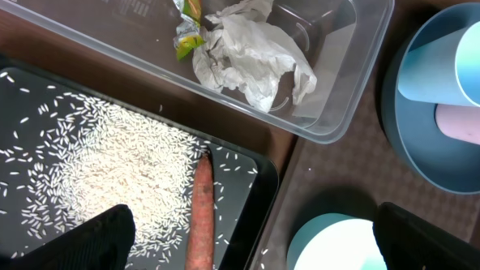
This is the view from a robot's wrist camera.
To move the view from the carrot over to the cup, should the frame pan right or left?
Answer: right
With a gradient filter shading the lower part of the frame, which of the carrot or the cup receives heavier shading?
Answer: the carrot
For the cup to be deleted by the crop, which half of the frame should be trimmed off, right or left?
Answer: right
If the gripper and the carrot were listed in the camera's left-to-right order, would the carrot come first?
Answer: yes
